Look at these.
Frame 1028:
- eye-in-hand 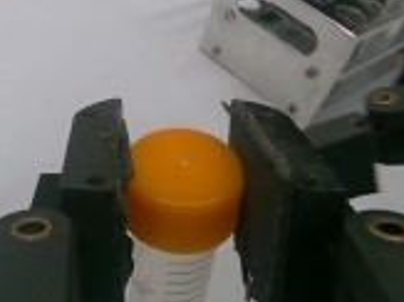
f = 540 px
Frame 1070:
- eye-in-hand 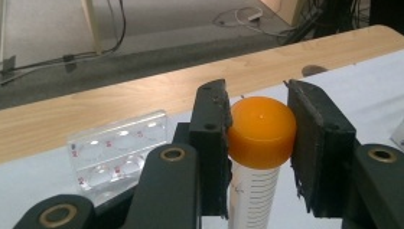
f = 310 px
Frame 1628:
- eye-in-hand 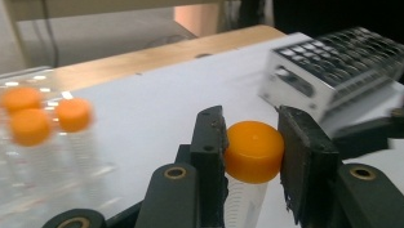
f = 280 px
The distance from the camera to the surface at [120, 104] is 14.5 inches.
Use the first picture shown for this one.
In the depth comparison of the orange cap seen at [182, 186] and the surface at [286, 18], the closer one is the orange cap seen at [182, 186].
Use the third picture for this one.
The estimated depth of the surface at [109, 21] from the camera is 89.8 inches.
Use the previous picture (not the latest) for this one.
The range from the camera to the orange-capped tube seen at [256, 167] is 3.7 inches.
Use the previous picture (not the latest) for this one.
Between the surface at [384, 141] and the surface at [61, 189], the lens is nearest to the surface at [61, 189].
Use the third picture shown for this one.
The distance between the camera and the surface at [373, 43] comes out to 17.1 inches.
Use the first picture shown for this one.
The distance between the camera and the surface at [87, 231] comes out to 3.0 inches.
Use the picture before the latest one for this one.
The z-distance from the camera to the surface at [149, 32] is 69.9 inches.
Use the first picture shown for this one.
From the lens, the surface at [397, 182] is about 13.9 inches away.
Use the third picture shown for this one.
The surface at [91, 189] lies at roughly 8.1 inches from the camera.
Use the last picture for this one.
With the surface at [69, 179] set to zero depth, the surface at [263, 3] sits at 52.6 inches.
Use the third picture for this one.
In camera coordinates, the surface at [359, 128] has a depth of 7.1 inches.
